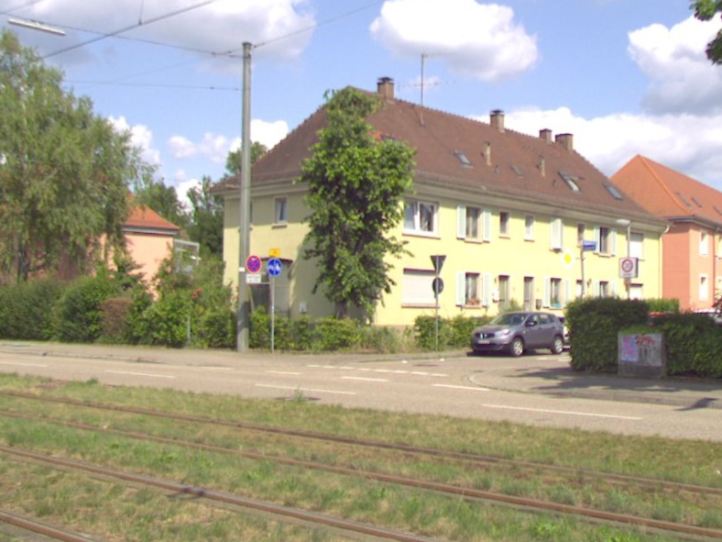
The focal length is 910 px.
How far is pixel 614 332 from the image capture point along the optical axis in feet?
72.2

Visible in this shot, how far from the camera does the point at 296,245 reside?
122 ft

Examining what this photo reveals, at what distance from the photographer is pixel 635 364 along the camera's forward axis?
70.3ft

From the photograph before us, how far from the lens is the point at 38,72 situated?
4894 cm

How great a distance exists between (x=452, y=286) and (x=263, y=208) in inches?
335

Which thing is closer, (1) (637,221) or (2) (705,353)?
(2) (705,353)

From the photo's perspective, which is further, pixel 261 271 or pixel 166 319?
pixel 166 319

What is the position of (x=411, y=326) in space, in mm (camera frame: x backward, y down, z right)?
(-31989, 1891, 1833)

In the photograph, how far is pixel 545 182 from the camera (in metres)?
45.1

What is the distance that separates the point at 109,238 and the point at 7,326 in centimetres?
690

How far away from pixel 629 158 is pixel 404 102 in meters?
25.6

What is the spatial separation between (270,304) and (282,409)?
84.7ft

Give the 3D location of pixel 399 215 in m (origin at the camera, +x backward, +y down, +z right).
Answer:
(-35.95, -2.10, 1.55)

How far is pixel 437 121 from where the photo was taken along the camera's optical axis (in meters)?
42.6

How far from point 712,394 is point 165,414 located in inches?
388

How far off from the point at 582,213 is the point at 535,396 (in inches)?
1252

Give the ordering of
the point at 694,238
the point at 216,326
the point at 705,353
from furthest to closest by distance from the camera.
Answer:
the point at 694,238 → the point at 216,326 → the point at 705,353

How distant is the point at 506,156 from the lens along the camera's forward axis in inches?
1751

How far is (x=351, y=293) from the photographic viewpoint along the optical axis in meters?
32.1

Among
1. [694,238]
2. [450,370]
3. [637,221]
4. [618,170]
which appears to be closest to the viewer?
[450,370]

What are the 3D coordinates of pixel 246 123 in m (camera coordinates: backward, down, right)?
(-32.36, -5.04, -3.97)

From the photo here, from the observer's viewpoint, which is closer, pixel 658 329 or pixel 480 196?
pixel 658 329

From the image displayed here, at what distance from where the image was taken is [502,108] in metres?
47.9
